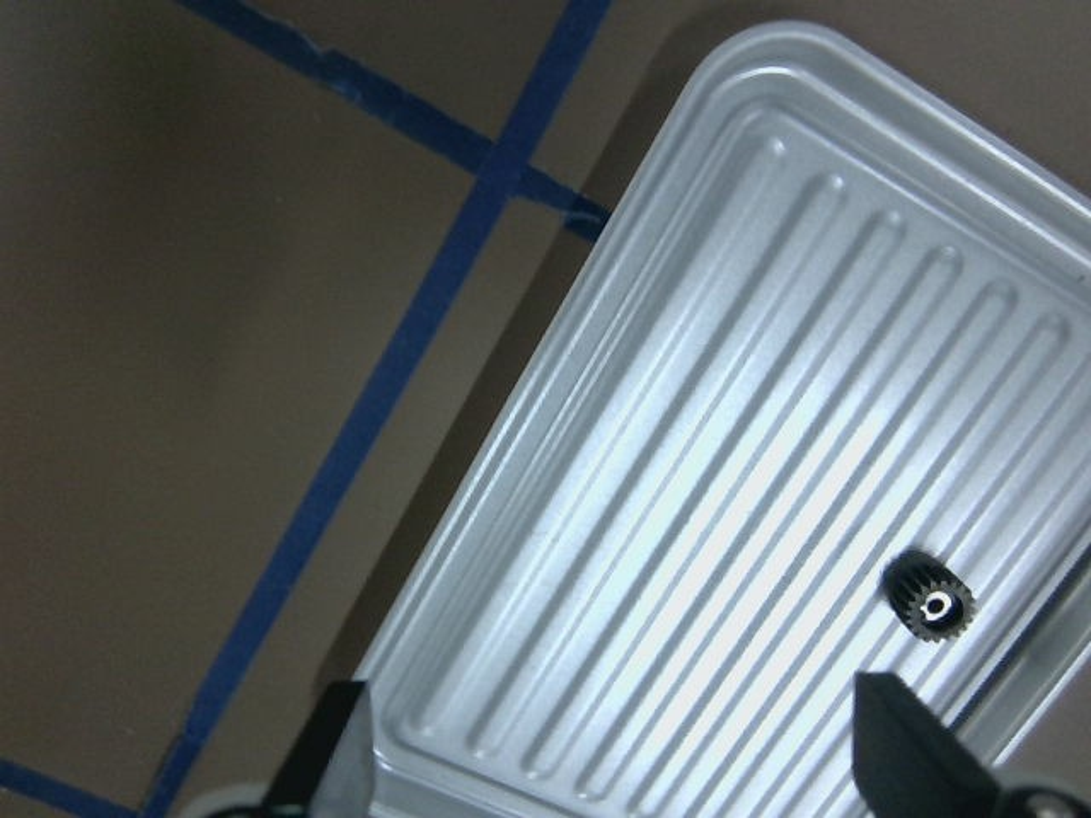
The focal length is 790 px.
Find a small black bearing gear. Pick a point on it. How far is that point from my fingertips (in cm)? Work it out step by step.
Where the fingertips would meet: at (608, 700), depth ≈ 16.0 cm
Small black bearing gear: at (933, 604), depth ≈ 23.7 cm
Ahead = object depth − fingertip depth = 23.7 − 16.0 = 7.7 cm
Right of the fingertips ≈ 10.3 cm
Down from the fingertips ≈ 0.0 cm
Distance = √(ahead² + right² + down²) = √(7.7² + 10.3² + 0.0²) = 12.9 cm
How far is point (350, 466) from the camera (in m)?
0.22
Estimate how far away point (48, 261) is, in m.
0.20
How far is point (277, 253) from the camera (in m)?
0.21
